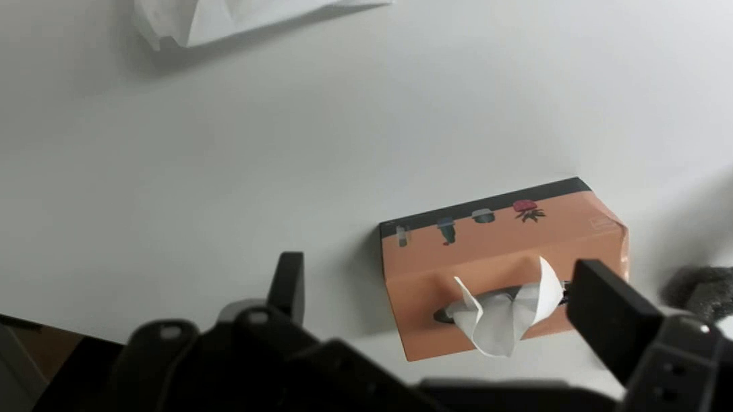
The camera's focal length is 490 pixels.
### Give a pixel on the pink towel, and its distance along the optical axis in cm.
I'd need a view that shows the pink towel, and this one doesn't.

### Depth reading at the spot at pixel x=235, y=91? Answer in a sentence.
I'd say 53.7 centimetres.

